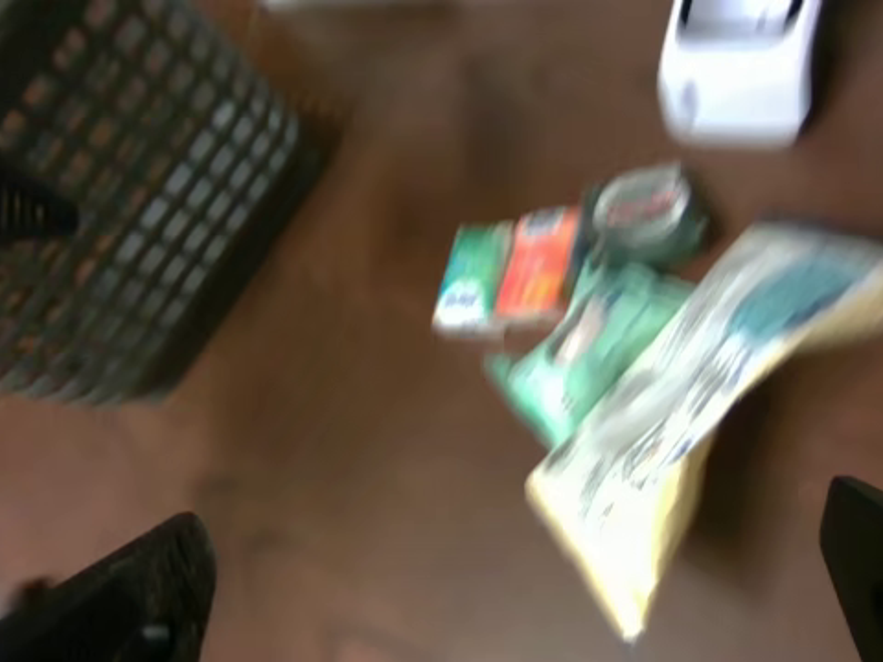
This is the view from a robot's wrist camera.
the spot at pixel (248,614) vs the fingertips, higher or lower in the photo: Lower.
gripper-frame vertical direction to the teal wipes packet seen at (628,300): Down.
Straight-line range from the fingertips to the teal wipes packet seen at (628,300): 273 mm.
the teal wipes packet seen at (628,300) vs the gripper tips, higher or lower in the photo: Higher.
